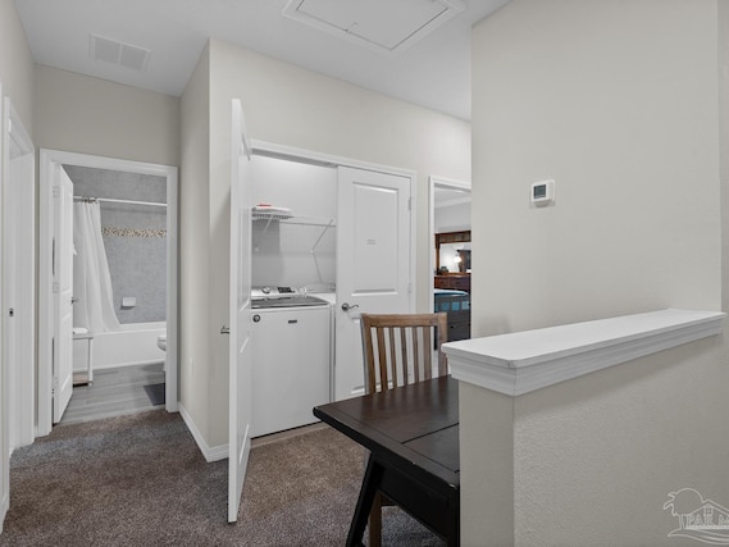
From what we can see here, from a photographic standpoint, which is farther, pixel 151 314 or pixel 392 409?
pixel 151 314

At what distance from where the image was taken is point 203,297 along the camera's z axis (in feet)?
8.58

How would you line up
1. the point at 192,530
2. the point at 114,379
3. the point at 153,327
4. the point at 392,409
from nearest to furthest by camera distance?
1. the point at 392,409
2. the point at 192,530
3. the point at 114,379
4. the point at 153,327

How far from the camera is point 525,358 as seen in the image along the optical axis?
2.29 feet

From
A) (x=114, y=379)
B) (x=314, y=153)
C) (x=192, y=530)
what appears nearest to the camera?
(x=192, y=530)

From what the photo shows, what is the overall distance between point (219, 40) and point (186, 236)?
4.57 feet

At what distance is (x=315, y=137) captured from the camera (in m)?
2.89

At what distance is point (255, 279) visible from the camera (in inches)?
145

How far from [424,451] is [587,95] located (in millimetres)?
1754

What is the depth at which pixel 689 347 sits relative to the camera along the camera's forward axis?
125 cm

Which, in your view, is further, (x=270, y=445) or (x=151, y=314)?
(x=151, y=314)

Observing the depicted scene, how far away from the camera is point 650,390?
107 centimetres

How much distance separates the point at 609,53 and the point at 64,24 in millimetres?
2931

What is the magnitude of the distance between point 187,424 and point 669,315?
9.82 ft

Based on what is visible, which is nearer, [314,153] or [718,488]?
[718,488]

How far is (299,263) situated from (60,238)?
75.3 inches

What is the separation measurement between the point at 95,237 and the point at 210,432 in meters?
3.36

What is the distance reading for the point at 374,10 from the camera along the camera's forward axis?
2.22m

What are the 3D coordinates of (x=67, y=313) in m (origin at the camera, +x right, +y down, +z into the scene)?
(-2.47, 0.33, 3.23)

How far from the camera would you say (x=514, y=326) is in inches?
86.7

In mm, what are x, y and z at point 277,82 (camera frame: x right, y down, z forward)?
(-600, -1306, 2725)

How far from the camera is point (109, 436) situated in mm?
2750

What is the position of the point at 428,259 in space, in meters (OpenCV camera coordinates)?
(0.54, -0.12, 3.46)
